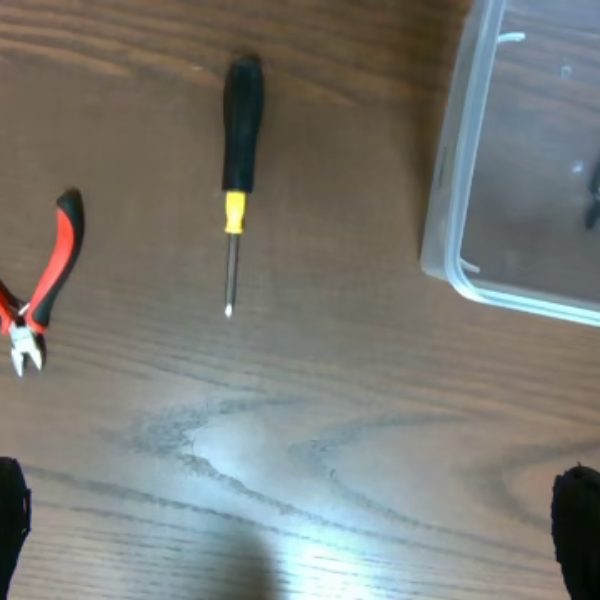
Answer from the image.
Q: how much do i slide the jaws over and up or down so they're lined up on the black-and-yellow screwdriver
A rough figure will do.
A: 3 cm to the left, 4 cm up.
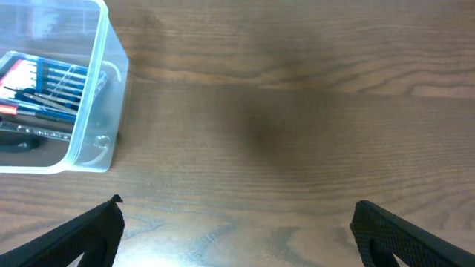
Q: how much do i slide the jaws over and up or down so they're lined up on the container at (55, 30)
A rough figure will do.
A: 23 cm to the left, 6 cm up.
